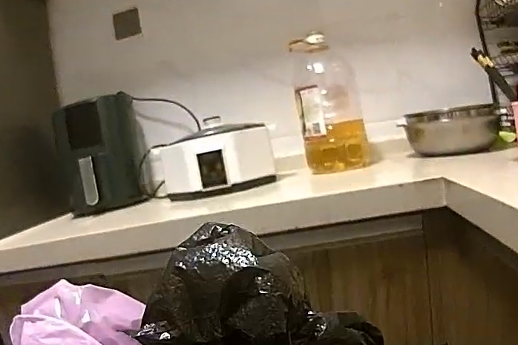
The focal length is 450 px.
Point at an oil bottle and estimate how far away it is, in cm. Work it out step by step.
Position in the image: (323, 85)
Edges: (296, 107), (359, 95)
Apparent size = sqrt((359 - 296)^2 + (107 - 95)^2) = 64 px
True size: about 15.5 cm
Distance = focal length * true size / apparent size = 450 * 15.5 / 64 = 109.0 cm
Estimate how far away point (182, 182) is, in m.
1.010
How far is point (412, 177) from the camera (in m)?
0.723
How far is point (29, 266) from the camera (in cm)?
81.5
